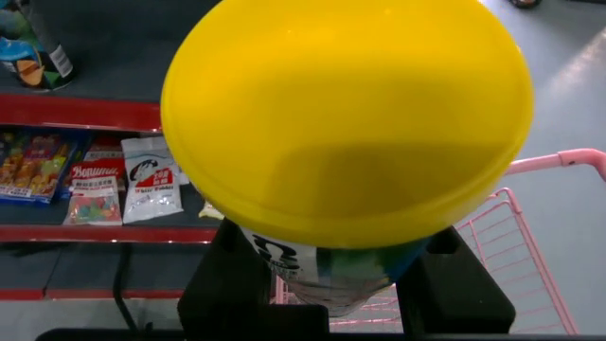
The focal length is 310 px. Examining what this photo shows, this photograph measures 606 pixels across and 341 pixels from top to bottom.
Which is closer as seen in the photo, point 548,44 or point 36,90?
point 36,90

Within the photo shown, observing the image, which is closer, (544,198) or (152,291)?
(152,291)

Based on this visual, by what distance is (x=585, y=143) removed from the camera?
1.73 meters

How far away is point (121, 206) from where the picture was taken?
728mm

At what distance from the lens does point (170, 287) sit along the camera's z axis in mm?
1005

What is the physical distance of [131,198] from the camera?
72.2 cm

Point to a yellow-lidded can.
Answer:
[346,113]

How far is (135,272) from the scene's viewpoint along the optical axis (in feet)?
3.34

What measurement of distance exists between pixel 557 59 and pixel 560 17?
2.378 ft

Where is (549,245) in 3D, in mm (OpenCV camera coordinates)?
(1066, 301, 1340)

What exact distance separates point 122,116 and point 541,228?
1642 millimetres

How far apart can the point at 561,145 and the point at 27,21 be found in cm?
219.3

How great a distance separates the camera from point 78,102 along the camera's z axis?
1.277 feet

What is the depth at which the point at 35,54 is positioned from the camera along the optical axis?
1.168 feet

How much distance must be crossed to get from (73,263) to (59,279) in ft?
0.18

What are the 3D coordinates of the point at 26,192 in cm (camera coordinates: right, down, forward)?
(-61.6, 3.9, 70.7)

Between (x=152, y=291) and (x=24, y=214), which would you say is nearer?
(x=24, y=214)

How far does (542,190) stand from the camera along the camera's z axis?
1.46 m
